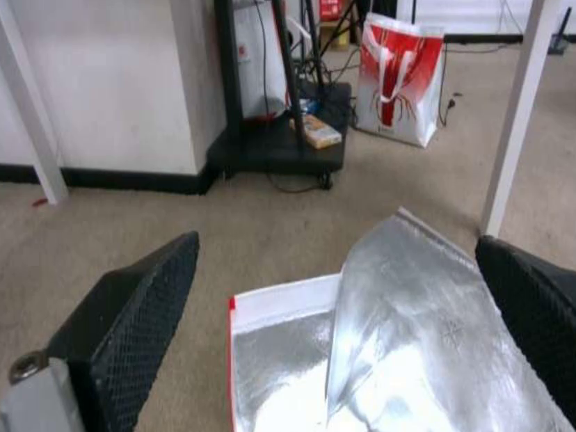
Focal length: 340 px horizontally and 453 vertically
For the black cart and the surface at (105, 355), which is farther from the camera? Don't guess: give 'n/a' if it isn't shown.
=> the black cart
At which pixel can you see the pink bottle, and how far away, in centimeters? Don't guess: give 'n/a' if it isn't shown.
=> n/a
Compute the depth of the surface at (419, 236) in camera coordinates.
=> 30.8 cm
